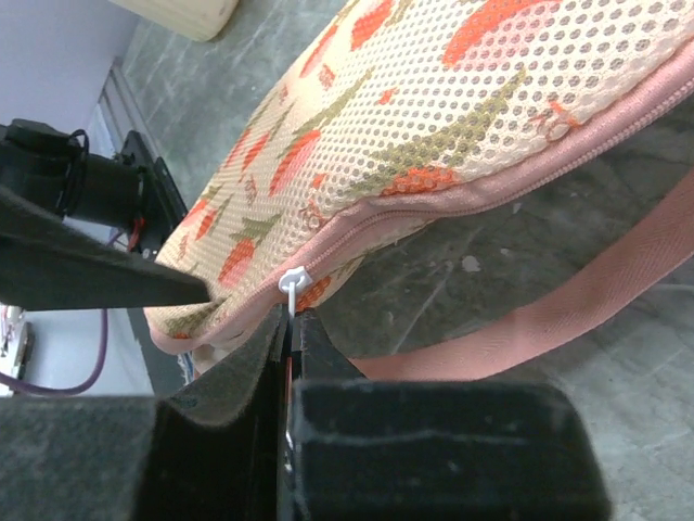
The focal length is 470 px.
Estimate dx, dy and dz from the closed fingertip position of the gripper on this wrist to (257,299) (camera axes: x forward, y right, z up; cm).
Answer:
(0.5, -1.3, 0.5)

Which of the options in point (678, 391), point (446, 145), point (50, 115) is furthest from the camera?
point (50, 115)

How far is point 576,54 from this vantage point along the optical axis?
4.14 inches

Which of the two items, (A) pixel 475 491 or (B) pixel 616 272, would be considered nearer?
(A) pixel 475 491

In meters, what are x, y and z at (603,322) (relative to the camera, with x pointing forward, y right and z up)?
(0.162, 0.085, -0.021)

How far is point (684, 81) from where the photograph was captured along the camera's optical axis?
0.094m

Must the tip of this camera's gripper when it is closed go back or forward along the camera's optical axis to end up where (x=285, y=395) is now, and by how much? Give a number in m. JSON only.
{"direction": "back", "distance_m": 0.065}

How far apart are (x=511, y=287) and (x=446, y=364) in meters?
0.040

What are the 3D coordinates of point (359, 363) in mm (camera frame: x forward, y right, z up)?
(230, 5, -50)

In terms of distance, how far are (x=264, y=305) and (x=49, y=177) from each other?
12.34 inches

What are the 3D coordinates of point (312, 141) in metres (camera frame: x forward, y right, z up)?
(0.161, -0.012, 0.041)

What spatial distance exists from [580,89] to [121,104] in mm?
597

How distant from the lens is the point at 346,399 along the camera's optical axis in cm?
3.3

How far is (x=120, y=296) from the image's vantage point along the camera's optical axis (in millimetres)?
163

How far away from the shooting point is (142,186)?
431mm

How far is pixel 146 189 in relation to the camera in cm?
43.3

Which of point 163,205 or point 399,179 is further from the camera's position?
point 163,205

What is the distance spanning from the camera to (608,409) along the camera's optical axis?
0.157 meters

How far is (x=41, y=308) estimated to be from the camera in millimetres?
164

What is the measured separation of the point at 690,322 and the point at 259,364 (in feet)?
0.428

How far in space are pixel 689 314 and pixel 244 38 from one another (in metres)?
0.350

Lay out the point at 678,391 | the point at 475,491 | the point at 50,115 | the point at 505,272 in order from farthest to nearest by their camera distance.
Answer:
the point at 50,115
the point at 505,272
the point at 678,391
the point at 475,491

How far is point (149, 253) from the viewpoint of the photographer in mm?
399

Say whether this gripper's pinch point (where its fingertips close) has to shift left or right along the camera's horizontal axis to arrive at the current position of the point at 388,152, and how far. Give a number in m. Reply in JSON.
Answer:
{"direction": "right", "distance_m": 0.028}

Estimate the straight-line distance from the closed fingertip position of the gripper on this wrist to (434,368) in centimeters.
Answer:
7.6

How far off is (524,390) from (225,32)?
0.436m

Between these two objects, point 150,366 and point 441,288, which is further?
point 150,366
